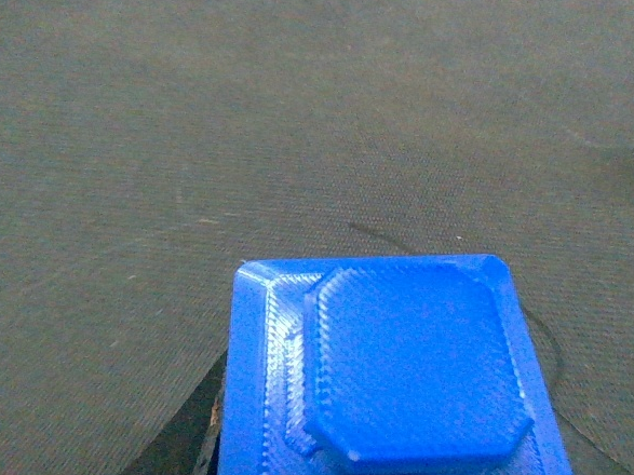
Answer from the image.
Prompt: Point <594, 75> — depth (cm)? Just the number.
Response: 26.1

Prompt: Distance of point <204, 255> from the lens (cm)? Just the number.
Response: 18.2

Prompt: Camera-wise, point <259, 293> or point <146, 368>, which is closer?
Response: point <259, 293>

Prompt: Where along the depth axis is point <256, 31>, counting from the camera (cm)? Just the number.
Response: 29.0

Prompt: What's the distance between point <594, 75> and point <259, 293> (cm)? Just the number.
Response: 28.0

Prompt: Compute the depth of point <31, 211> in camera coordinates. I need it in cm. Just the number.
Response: 19.7

